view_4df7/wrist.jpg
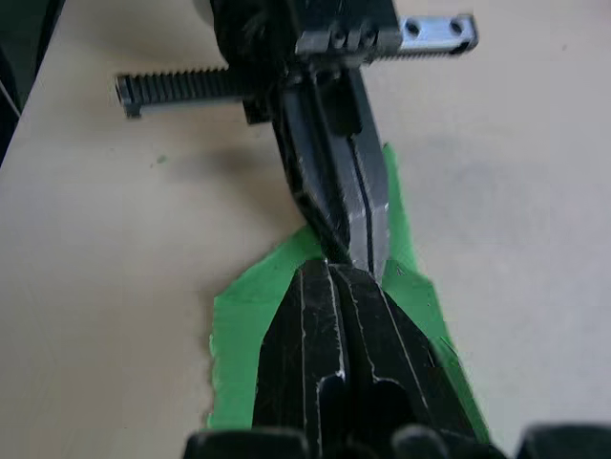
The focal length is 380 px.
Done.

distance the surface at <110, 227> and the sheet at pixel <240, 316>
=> Approx. 54mm
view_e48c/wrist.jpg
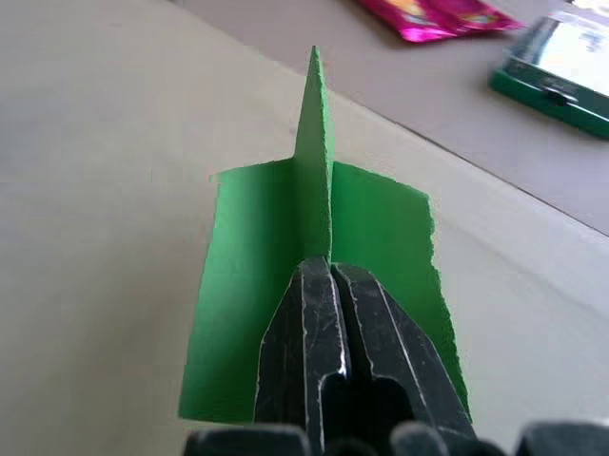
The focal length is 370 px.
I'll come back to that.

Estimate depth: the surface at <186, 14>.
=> Approx. 294mm
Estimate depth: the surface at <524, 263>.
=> Approx. 176mm
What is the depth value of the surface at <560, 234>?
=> Approx. 192mm
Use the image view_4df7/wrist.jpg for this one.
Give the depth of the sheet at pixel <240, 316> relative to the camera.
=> Approx. 121mm
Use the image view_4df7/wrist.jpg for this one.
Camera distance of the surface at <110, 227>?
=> Approx. 126mm
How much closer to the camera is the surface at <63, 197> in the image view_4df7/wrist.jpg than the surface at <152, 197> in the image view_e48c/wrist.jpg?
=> 58mm
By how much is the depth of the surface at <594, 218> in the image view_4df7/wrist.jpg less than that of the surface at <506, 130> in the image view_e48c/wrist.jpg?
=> 81mm
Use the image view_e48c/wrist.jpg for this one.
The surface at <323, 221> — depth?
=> Approx. 106mm
